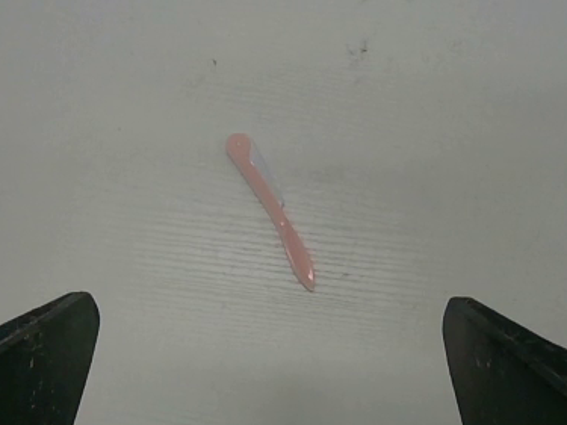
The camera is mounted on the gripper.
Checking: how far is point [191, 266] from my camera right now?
35.2 cm
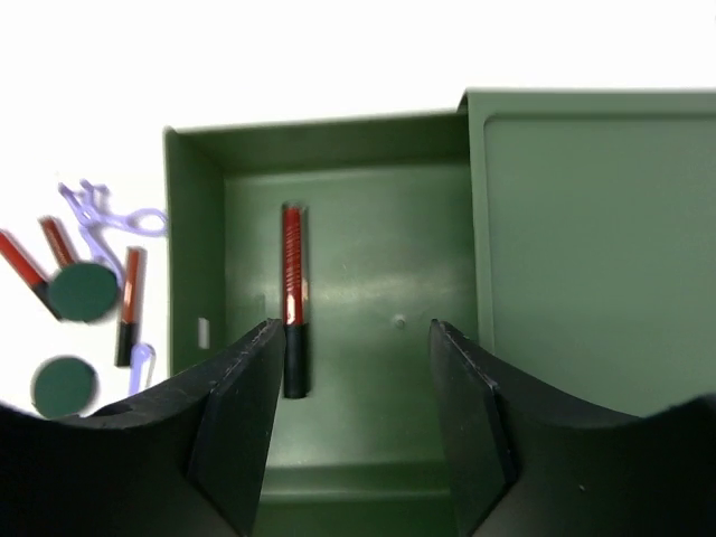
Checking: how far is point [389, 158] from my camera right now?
23.6 cm
